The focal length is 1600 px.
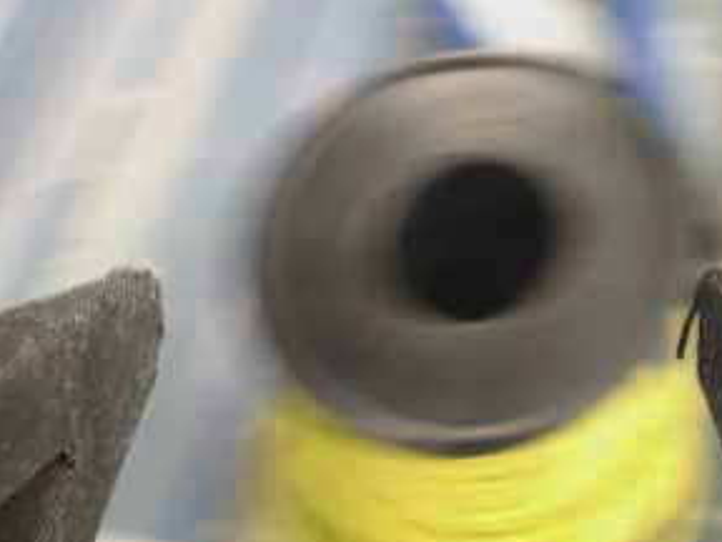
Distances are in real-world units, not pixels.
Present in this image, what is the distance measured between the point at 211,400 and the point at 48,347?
8.26 inches

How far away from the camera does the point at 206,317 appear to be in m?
0.347

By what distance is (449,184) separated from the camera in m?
0.275

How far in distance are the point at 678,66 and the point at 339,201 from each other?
0.476ft

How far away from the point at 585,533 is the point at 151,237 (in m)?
0.104

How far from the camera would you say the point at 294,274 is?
0.263 meters

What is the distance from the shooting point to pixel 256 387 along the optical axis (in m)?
0.349

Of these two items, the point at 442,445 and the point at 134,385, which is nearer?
the point at 134,385

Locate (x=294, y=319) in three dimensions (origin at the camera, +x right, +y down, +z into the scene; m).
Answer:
(-0.011, 0.008, 0.259)

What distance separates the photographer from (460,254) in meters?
0.286

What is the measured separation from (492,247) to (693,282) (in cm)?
4.1

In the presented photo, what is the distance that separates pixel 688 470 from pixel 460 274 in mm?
65

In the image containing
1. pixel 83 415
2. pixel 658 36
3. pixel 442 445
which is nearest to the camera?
pixel 83 415

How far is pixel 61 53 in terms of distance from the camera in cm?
40.5

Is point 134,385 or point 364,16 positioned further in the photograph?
point 364,16

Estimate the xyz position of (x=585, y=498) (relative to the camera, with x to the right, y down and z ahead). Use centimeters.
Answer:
(3.8, 3.8, 27.0)

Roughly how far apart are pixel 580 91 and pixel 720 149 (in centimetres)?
10.3

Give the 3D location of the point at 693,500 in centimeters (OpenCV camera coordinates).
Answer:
(6.6, 4.6, 31.7)

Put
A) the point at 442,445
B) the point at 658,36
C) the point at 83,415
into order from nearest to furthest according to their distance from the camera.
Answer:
the point at 83,415
the point at 442,445
the point at 658,36

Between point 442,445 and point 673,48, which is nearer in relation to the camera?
point 442,445

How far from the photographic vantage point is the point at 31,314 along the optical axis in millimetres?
145

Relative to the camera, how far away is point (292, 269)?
0.864 feet

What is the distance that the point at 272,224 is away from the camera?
0.881 feet
